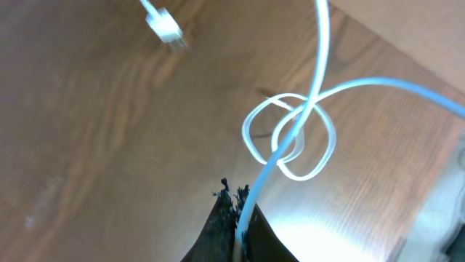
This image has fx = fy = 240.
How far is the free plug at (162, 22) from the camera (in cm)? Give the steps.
Physical span ≈ 3.8 cm
Edge pixels: (153, 30), (172, 15)
Span in the image = √((172 − 153)² + (30 − 15)²) = 24 px
Distance = focal length × physical span / span in the image = 240 × 3.8 / 24 = 38.0 cm
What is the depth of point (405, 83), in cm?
38.9
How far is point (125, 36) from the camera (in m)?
0.366
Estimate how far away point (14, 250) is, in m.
0.334
